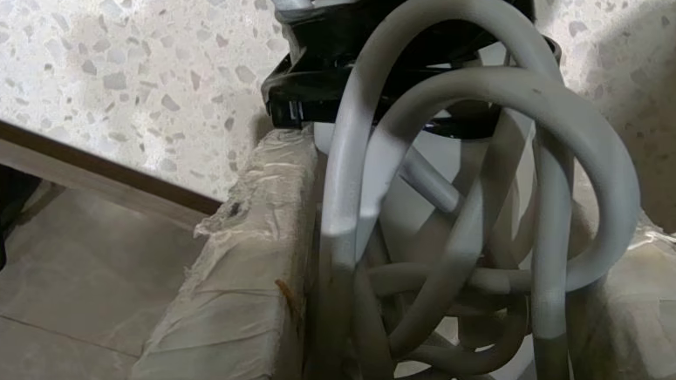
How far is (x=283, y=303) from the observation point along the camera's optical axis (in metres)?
0.086

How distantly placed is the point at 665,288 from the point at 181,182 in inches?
5.60

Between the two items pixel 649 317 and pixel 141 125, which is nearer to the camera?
pixel 649 317

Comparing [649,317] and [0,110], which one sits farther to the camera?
[0,110]

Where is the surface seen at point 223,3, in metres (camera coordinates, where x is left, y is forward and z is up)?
(0.032, 0.160, 0.053)

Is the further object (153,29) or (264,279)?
(153,29)

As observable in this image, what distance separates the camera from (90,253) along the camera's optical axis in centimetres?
117.8

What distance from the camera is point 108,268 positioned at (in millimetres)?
1196

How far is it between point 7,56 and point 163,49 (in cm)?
4.5

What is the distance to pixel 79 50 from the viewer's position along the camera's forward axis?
0.547 ft

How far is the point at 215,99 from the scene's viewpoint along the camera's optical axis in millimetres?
172

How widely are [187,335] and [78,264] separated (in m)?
1.225

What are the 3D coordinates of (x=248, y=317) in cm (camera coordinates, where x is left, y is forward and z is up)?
(1.3, 8.2, -1.8)

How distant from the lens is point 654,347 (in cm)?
7.7

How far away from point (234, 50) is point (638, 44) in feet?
0.394

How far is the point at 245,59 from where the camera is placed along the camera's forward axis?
16.6 centimetres

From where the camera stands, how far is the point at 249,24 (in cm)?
16.2

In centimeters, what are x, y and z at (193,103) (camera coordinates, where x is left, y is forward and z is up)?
(4.3, 17.3, 2.6)

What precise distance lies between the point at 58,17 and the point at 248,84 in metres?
0.055

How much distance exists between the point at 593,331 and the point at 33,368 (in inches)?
57.20

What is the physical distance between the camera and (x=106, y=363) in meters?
1.302
